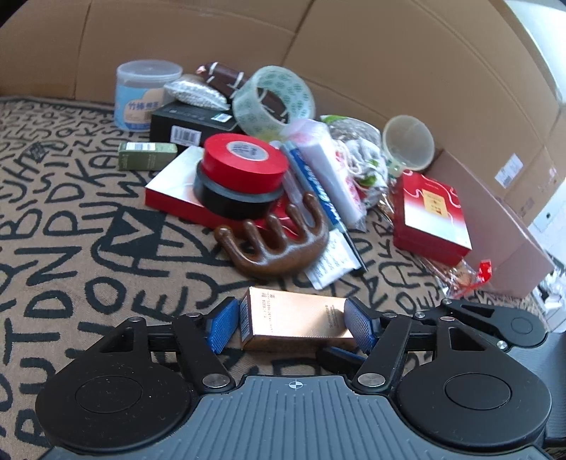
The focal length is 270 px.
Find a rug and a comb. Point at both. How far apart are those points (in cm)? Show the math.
Rug: pixel (71, 226), depth ≈ 15.1 cm
Comb: pixel (279, 241), depth ≈ 20.2 cm
Gap across the image ≈ 16.2 cm
Depth gap = 20.2 − 15.1 = 5.1 cm
Distance = √(gap across the image² + depth gap²) = √(16.2² + 5.1²) = 17.0 cm
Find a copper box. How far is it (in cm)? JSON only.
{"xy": [297, 318], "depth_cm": 13.7}
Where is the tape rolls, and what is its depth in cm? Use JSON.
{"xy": [244, 173], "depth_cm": 19.2}
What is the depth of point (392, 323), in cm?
9.6
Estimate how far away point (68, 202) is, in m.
0.16
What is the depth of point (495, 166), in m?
0.49
